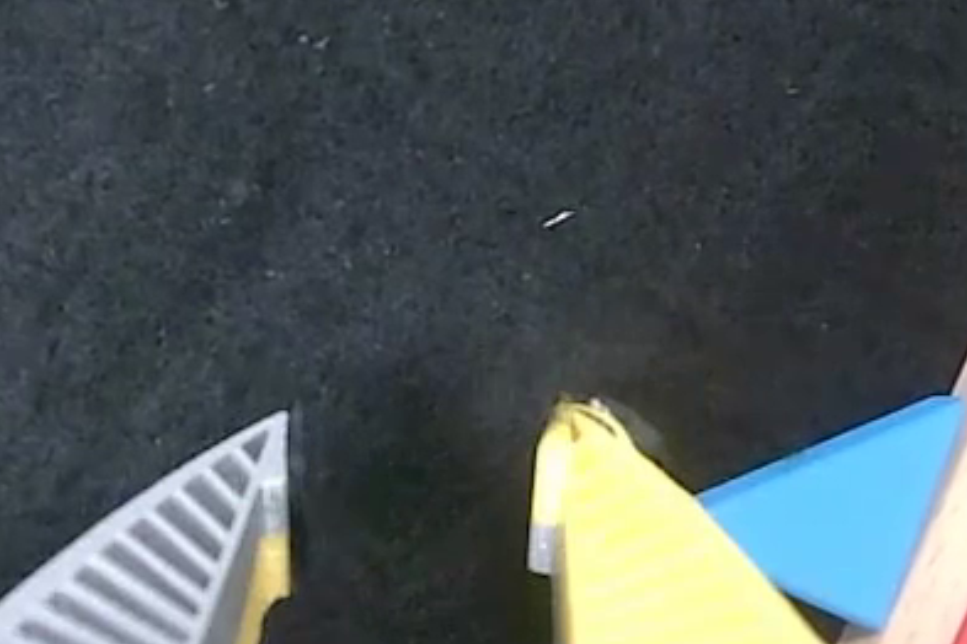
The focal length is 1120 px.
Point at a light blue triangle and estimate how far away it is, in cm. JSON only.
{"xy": [825, 505], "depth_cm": 14.9}
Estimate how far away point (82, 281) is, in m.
0.146
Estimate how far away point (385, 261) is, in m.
0.150
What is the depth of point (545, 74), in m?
0.153
